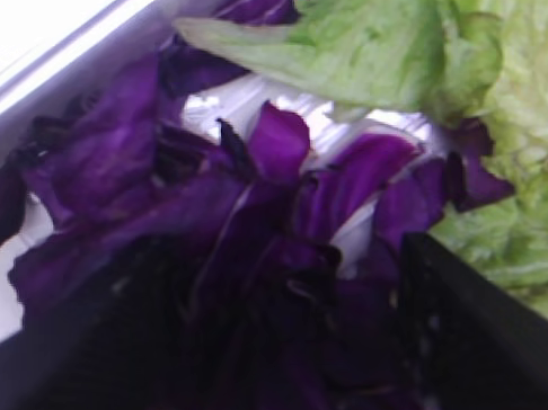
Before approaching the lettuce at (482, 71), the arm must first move four centimetres to the right and four centimetres up.
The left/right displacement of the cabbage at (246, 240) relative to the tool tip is one centimetre to the left.
